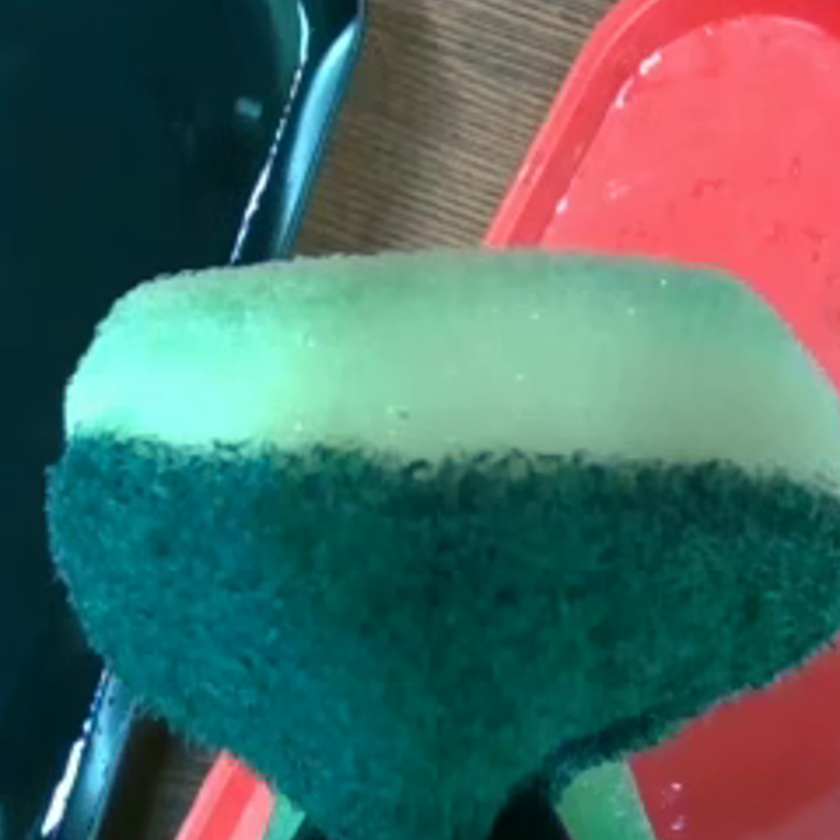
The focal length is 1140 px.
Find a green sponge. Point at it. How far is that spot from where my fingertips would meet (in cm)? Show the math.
Where the fingertips would meet: at (429, 821), depth ≈ 9.5 cm
Green sponge: at (463, 484), depth ≈ 6.9 cm
Ahead = object depth − fingertip depth = 6.9 − 9.5 = -2.6 cm
Right of the fingertips ≈ 0.2 cm
Down from the fingertips ≈ -3.0 cm
Distance = √(ahead² + right² + down²) = √((-2.6)² + 0.2² + (-3.0)²) = 4.0 cm
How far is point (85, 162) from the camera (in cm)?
21.9
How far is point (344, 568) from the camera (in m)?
0.070
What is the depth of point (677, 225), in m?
0.237
